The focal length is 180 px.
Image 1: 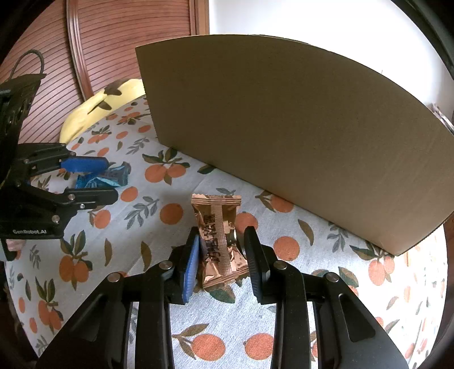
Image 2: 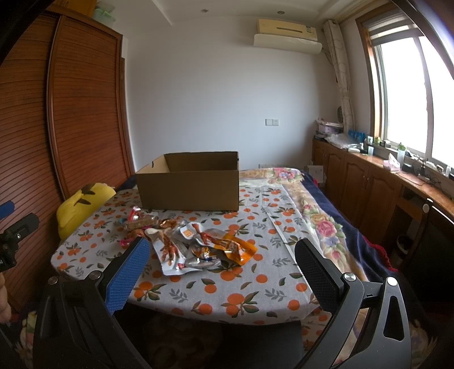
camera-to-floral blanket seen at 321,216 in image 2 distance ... 853 mm
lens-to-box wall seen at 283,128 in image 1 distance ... 99 mm
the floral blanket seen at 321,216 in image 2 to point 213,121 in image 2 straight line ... 1733 mm
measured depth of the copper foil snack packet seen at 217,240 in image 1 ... 103 mm
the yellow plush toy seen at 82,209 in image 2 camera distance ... 620 mm
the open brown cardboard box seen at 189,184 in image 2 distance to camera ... 469 mm
